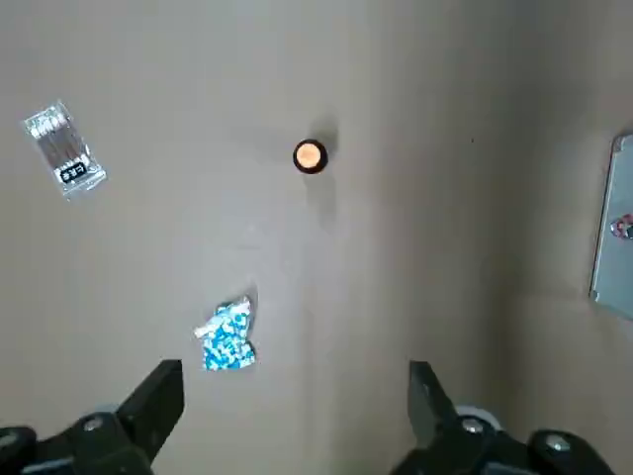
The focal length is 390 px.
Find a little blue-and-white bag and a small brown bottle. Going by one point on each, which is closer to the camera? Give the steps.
Little blue-and-white bag: pixel (229, 336), depth ≈ 60.5 cm
Small brown bottle: pixel (310, 156), depth ≈ 46.4 cm
Depths: 46.4 < 60.5
Closer: small brown bottle
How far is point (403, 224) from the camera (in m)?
0.583
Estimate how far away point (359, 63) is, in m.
0.545
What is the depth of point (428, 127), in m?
0.557
